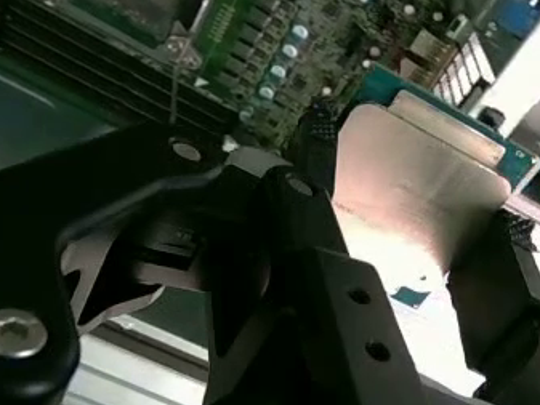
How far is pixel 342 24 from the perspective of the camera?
13.91 inches

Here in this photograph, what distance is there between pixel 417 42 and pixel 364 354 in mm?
290

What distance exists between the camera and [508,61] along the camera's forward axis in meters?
0.202

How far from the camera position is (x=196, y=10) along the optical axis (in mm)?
362

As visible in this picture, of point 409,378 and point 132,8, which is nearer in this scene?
point 409,378

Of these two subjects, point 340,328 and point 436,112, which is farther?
point 436,112

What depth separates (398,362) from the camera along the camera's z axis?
2.98 inches

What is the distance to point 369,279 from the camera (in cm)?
8.9

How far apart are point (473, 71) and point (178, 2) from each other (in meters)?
0.169

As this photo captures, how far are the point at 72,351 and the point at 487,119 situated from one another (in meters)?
0.177

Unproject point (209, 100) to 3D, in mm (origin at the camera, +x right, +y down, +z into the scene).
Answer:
(-35, -60, 387)

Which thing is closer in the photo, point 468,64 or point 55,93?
point 468,64

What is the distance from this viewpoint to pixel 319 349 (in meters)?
0.077

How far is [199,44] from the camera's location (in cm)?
37.1

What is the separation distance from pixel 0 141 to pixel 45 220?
293 millimetres

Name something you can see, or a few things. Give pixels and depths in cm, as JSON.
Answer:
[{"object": "cpu", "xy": [415, 168], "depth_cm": 14.1}]

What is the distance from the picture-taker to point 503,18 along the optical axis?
23.1 cm

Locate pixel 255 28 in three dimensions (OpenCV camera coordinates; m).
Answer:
(-0.007, -0.095, 0.358)
